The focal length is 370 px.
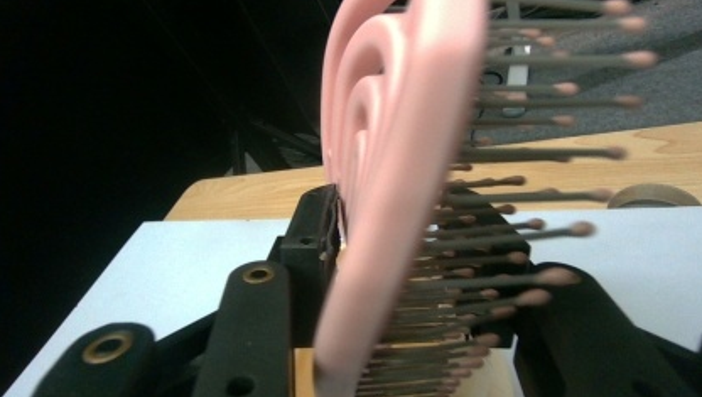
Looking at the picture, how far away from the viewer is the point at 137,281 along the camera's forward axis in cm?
41.0

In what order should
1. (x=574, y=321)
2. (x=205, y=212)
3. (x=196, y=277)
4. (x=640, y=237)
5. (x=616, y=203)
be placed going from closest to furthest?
(x=574, y=321) → (x=640, y=237) → (x=616, y=203) → (x=196, y=277) → (x=205, y=212)

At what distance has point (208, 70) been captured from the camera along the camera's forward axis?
1.26m

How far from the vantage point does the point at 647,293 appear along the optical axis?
0.20 meters

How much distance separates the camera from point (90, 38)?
1.05 meters

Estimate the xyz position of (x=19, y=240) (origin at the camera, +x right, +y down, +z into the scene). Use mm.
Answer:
(-825, 105, 910)

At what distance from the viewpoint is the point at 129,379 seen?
49 millimetres

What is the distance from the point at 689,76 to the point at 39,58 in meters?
1.82

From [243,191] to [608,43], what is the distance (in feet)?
4.84

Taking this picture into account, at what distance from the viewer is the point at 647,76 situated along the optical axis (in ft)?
3.75

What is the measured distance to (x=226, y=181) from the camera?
1.710ft

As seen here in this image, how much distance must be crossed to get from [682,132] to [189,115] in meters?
1.39

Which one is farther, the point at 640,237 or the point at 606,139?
the point at 606,139

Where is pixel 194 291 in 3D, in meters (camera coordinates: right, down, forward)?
(-0.151, 0.090, 0.355)

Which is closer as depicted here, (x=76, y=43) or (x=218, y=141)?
(x=76, y=43)

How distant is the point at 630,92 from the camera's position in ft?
3.71

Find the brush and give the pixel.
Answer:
[400,164]

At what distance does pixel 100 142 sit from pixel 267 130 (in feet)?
1.84
